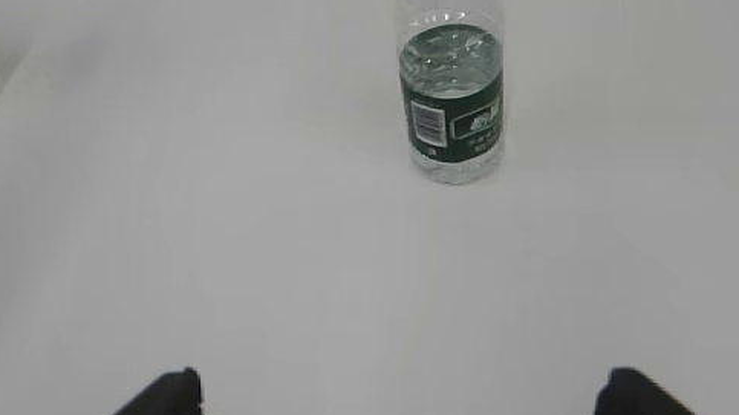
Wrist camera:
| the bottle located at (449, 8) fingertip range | 0.299 m |
